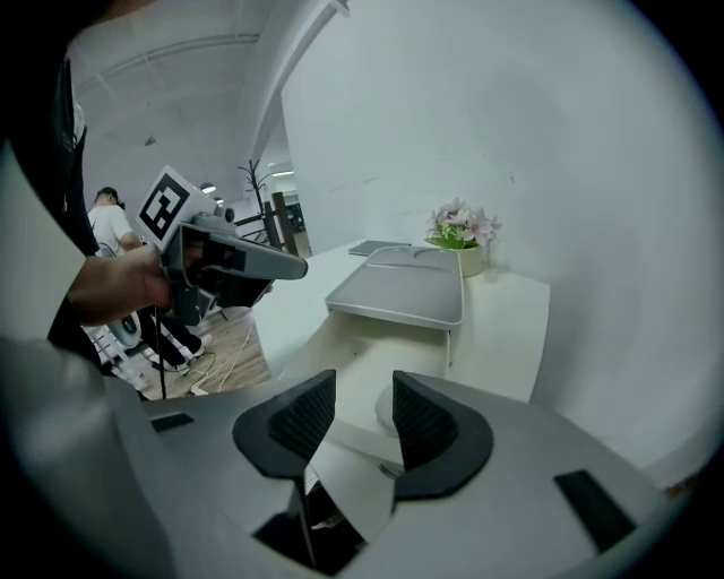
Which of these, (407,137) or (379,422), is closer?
(379,422)

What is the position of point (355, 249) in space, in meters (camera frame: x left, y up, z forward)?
(0.033, 0.159, 0.706)

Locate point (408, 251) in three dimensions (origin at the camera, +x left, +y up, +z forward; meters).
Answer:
(-0.106, 0.083, 0.388)

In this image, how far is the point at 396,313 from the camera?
0.675 ft

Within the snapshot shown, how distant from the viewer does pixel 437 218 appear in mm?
398

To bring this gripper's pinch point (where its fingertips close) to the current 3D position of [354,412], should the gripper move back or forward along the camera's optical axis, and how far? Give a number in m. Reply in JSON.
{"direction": "forward", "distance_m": 0.064}

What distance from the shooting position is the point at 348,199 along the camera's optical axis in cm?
88.1

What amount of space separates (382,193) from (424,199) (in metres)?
0.214

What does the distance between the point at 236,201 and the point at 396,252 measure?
18.756 ft

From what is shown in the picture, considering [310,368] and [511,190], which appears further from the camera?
[511,190]

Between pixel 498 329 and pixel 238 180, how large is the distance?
581.2 centimetres

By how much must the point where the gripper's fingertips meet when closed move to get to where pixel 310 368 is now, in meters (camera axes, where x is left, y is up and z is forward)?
(0.066, -0.058, 0.109)

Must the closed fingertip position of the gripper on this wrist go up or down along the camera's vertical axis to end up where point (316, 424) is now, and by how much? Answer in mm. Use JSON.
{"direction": "down", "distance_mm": 26}

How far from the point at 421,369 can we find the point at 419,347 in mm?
37

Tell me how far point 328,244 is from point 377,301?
115.8 cm

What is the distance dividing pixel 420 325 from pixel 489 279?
1.089ft

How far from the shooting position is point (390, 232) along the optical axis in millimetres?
743

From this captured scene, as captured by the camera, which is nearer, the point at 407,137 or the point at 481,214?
the point at 481,214

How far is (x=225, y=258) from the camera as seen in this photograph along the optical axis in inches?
5.50

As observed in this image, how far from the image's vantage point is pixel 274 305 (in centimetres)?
42.4

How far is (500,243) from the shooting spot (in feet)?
1.341

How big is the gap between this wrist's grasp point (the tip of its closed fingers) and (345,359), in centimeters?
14.4

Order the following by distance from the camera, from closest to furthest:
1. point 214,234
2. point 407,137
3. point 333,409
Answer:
point 333,409 → point 214,234 → point 407,137

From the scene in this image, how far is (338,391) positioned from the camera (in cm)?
19.5

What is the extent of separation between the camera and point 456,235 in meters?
0.365

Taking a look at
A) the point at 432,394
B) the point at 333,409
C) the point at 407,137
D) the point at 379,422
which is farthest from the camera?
the point at 407,137

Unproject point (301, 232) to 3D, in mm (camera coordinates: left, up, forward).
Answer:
(1862, 1643, 4821)
